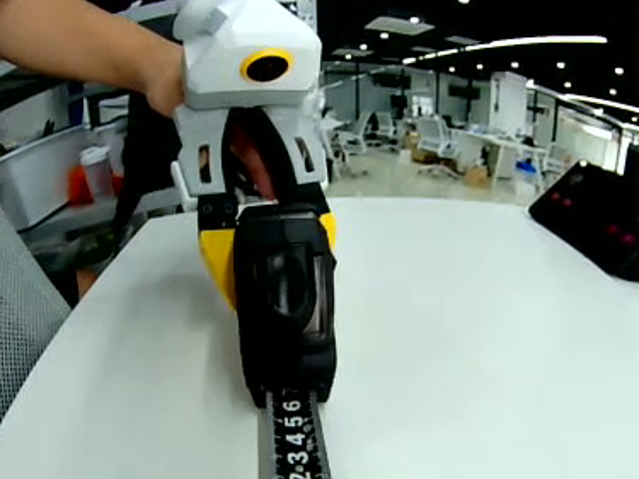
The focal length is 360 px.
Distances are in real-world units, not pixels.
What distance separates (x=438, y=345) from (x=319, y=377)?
93 mm

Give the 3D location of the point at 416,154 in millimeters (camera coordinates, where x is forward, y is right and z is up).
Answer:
(4590, 1263, 1168)

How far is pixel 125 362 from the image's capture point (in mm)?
195

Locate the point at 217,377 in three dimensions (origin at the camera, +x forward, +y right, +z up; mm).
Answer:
(184, -57, -75)

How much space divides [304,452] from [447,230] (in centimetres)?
34.6

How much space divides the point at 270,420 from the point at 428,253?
0.837 ft

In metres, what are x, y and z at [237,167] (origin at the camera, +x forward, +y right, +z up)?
(0.234, -0.053, 0.049)

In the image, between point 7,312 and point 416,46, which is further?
point 416,46

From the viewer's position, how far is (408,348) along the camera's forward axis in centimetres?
20.8

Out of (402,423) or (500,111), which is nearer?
(402,423)

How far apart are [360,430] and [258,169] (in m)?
0.170

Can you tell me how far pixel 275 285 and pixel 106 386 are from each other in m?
0.126

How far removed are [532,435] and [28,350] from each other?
357 mm

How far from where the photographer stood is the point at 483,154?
4058mm

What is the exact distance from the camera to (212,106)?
7.59 inches

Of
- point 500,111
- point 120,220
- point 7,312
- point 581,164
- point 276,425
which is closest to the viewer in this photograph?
point 276,425

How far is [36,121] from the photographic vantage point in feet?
6.303

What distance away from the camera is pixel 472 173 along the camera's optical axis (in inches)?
150.92

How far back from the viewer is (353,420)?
0.156 metres

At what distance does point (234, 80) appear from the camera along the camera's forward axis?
0.559 feet

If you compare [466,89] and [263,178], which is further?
[466,89]

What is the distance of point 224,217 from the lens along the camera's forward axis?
200 millimetres

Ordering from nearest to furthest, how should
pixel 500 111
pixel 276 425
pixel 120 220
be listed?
pixel 276 425
pixel 120 220
pixel 500 111
